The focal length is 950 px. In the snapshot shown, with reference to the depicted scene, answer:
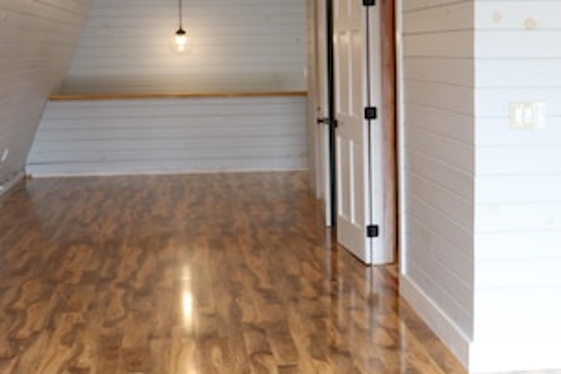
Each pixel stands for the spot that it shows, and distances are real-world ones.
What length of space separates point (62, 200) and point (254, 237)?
2744 mm

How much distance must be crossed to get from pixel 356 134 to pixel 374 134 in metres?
0.24

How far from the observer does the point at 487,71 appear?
4.00 m

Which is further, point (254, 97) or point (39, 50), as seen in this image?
point (254, 97)

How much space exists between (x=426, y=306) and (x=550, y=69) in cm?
148

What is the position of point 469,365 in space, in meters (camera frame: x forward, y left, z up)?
(4.19, -0.82, -0.78)

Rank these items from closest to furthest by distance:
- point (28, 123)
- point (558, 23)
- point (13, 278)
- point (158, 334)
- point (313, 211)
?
point (558, 23), point (158, 334), point (13, 278), point (313, 211), point (28, 123)

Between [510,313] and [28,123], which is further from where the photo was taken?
[28,123]

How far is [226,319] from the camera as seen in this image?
5133 mm

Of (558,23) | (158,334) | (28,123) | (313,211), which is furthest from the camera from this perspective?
(28,123)

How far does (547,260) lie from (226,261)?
2.81 meters

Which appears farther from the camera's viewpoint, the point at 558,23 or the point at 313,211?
the point at 313,211

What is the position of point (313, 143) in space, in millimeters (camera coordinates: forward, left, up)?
(9355, -327, 429)

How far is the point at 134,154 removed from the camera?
11.1 m

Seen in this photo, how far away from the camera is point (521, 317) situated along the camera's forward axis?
4.18 meters

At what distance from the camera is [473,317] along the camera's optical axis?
420cm

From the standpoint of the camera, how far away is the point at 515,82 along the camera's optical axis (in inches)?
158

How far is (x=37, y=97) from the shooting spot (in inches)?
387

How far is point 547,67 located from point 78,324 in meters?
2.72

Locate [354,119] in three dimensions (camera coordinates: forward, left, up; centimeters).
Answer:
(642, -50, 46)

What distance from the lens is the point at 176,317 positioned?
5182mm

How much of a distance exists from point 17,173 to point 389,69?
5711 millimetres

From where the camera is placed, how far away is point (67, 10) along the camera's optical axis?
8986mm
